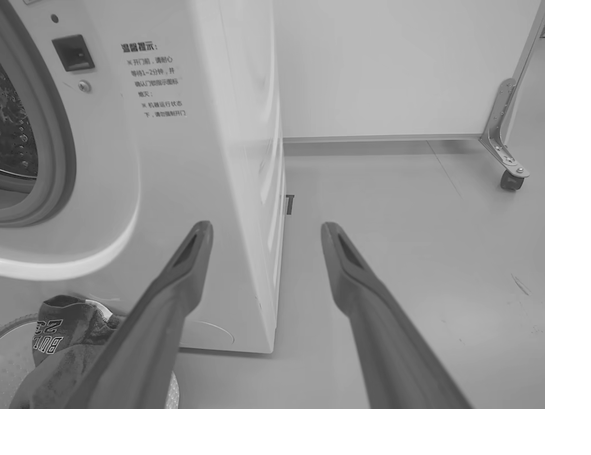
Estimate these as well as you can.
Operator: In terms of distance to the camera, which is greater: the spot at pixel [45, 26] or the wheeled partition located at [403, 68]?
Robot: The wheeled partition located at [403, 68]
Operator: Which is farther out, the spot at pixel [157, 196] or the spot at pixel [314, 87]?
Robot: The spot at pixel [314, 87]
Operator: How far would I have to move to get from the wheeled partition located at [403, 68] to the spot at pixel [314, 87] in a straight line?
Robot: 21.3 centimetres
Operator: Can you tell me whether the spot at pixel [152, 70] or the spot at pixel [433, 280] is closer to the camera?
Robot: The spot at pixel [152, 70]
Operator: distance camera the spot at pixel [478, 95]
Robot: 71.9 centimetres
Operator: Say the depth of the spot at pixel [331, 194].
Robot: 72.6 centimetres
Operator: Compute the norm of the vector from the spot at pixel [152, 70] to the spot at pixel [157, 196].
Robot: 9.6 centimetres
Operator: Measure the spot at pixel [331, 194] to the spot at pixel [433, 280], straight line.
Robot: 29.6 centimetres
